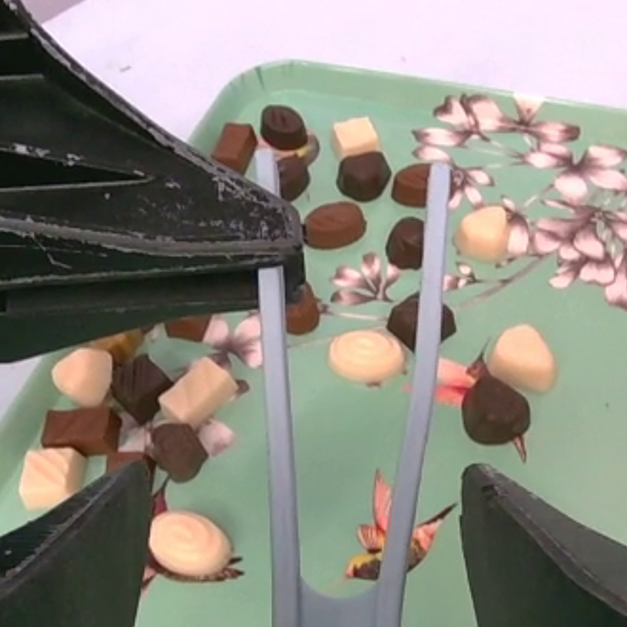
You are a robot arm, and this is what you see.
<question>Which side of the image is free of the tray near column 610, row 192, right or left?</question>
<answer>left</answer>
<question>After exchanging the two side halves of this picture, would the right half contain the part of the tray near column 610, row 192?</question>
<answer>no</answer>
